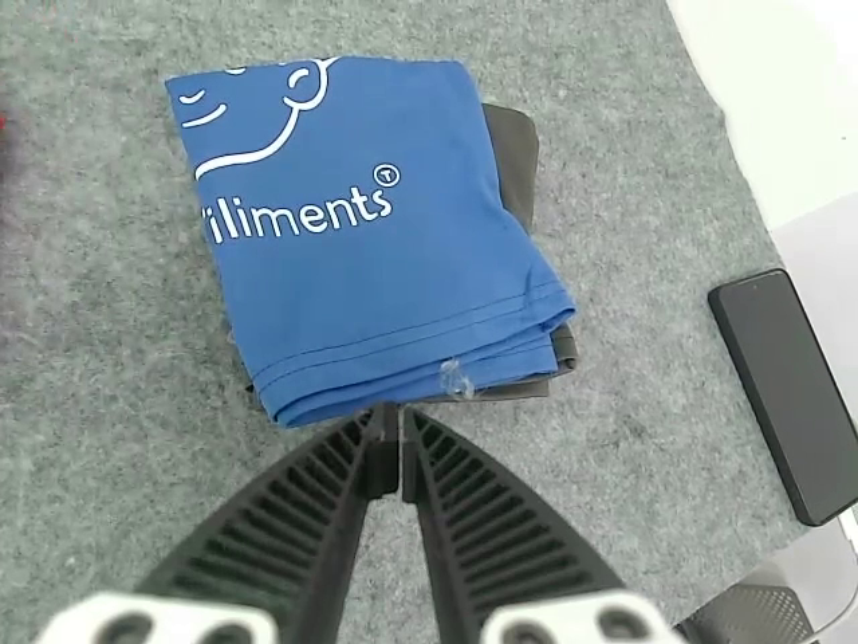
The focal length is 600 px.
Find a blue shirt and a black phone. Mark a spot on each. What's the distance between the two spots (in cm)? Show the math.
Blue shirt: pixel (370, 254), depth ≈ 27.0 cm
Black phone: pixel (784, 374), depth ≈ 40.9 cm
Offset in the image plane ≈ 27.1 cm
Depth offset = 40.9 - 27.0 = 13.9 cm
Straight-line distance = √(offset in the image plane² + depth offset²) = √(27.1² + 13.9²) = 30.5 cm
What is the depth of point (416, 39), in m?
0.37
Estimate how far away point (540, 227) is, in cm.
36.7
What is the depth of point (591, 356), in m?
0.35
